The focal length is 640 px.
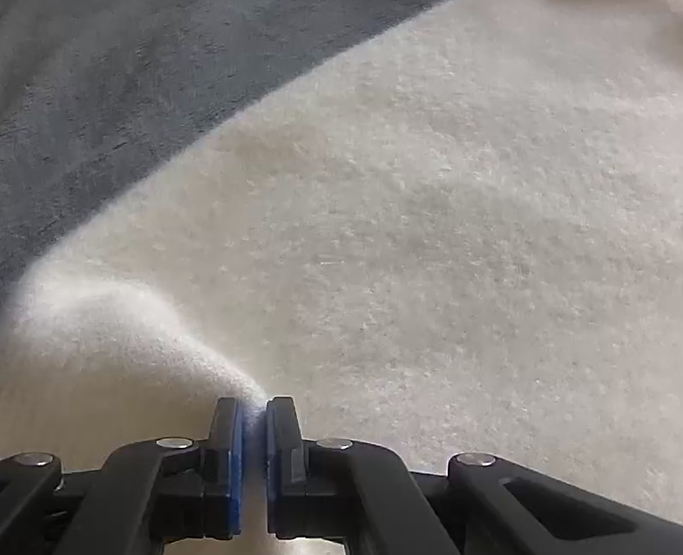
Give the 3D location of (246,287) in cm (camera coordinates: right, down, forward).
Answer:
(-2.5, 0.3, 17.0)

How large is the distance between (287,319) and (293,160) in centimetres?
7.7

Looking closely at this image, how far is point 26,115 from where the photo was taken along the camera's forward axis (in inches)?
10.29

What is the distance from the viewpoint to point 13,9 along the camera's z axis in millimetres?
341

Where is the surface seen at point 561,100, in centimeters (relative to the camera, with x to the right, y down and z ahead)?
(8.3, -6.5, 22.8)

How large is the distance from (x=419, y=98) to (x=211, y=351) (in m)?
0.131

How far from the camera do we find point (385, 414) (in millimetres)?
150

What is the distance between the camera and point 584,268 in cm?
17.3

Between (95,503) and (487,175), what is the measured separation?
0.148 m

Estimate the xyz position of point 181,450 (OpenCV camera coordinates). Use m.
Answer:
(-0.025, 0.027, 0.098)

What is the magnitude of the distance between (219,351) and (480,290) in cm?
6.7

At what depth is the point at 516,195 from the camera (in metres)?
0.184

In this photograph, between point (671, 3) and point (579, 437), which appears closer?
point (579, 437)

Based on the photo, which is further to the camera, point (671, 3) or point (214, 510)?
point (671, 3)

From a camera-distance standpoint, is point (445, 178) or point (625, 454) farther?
point (445, 178)

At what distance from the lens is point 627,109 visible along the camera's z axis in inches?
8.82

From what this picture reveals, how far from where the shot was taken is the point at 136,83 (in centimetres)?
26.5

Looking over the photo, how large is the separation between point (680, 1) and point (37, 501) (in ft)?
1.022

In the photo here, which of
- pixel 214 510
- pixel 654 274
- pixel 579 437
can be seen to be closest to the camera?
pixel 214 510

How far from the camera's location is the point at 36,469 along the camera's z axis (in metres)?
0.083

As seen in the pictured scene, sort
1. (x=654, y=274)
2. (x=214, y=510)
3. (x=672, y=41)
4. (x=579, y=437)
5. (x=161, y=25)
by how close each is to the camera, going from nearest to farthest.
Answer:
(x=214, y=510), (x=579, y=437), (x=654, y=274), (x=672, y=41), (x=161, y=25)

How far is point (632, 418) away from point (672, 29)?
0.612 ft

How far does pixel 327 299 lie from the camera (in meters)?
0.167
